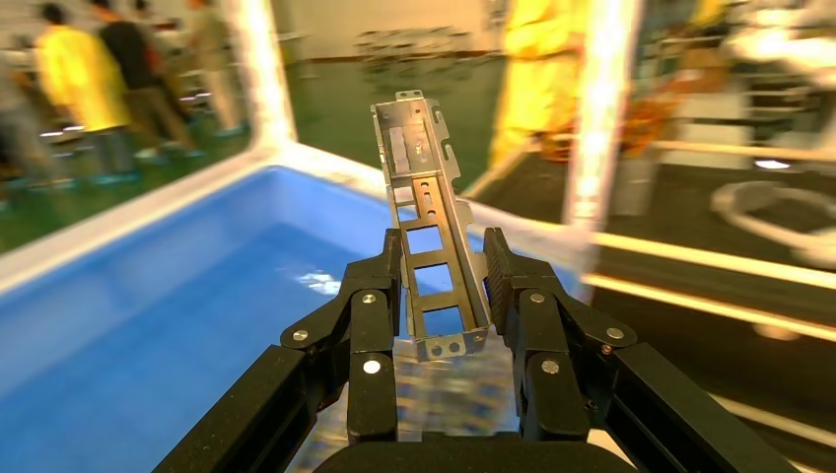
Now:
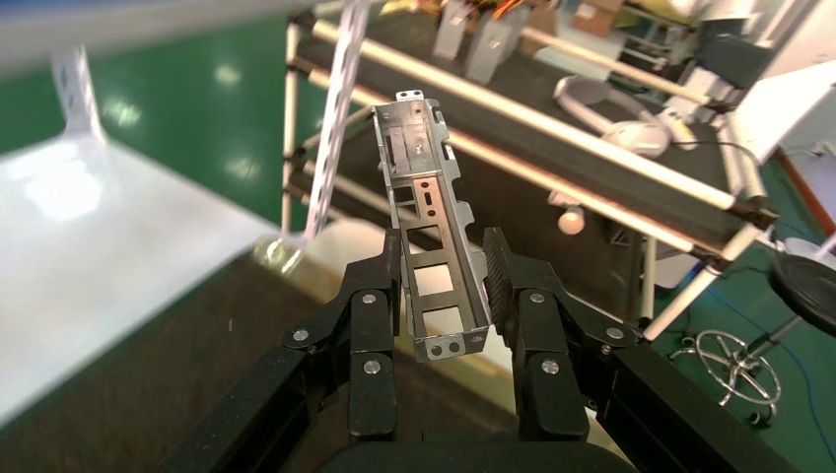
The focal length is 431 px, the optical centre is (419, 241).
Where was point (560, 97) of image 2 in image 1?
[724, 212]
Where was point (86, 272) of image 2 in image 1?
out of view
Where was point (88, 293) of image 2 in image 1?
out of view
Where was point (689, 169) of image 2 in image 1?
out of view
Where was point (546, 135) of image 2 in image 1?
[734, 270]
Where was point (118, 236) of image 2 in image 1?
out of view
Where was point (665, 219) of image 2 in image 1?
out of view
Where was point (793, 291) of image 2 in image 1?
out of view
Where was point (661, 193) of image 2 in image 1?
out of view
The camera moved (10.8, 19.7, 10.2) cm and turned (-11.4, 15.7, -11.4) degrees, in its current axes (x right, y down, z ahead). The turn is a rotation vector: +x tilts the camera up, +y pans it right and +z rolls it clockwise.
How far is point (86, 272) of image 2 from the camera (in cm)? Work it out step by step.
Same point in image 1: out of view, so can't triangulate
Depth: about 50.5 cm
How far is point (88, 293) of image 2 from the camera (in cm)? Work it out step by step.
Same point in image 1: out of view, so can't triangulate
Depth: about 48.9 cm
